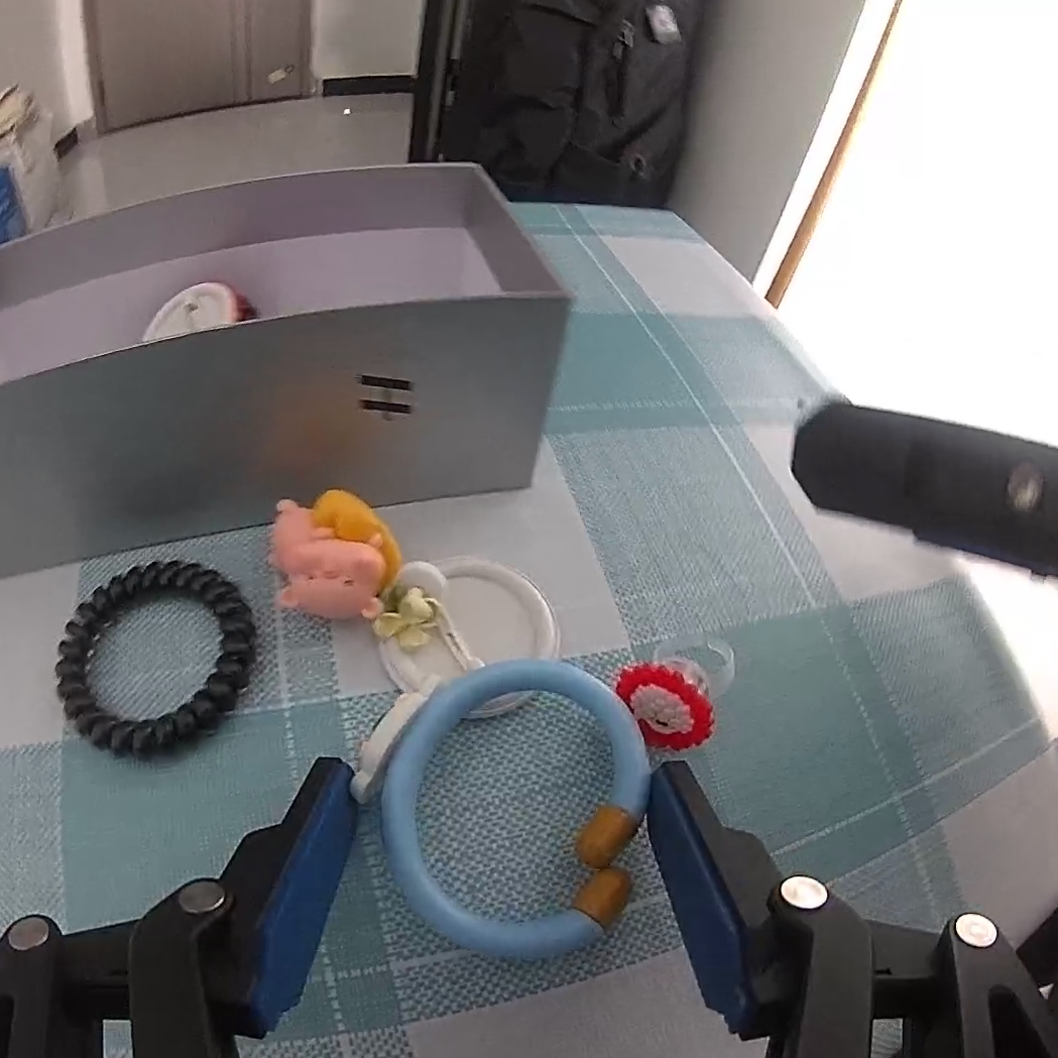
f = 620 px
[request] In the camera image, which one lacks the other on its left side: the pink pig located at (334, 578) or the red charm?
[reply] The pink pig
[request] As the camera sees it, on which side, left or right, is the red charm free to be touched without a sideways swipe also catching the pink pig?
[reply] Right
